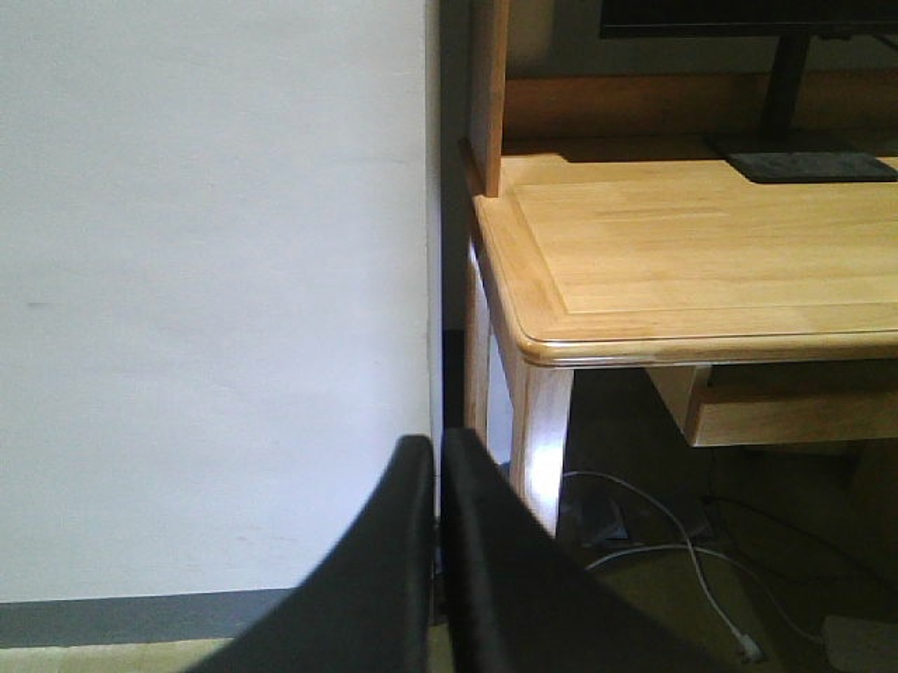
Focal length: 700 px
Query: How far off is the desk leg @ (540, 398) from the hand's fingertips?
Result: 0.448 m from the fingertips.
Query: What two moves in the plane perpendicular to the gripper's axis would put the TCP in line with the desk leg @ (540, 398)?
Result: Shift 0.092 m right and 0.201 m down.
